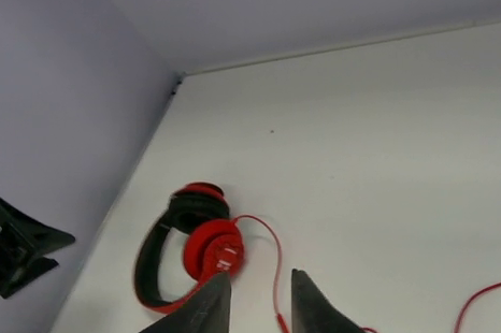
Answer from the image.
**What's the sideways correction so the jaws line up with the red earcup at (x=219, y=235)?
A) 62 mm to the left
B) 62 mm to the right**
A

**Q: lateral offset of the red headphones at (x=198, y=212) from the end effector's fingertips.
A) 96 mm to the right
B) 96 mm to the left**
B

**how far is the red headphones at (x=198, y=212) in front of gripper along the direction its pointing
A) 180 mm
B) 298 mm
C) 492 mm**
B

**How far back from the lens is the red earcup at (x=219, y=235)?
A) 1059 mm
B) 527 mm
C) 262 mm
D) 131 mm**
B

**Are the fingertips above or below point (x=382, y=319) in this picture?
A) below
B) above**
B

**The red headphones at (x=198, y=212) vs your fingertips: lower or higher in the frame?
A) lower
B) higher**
B

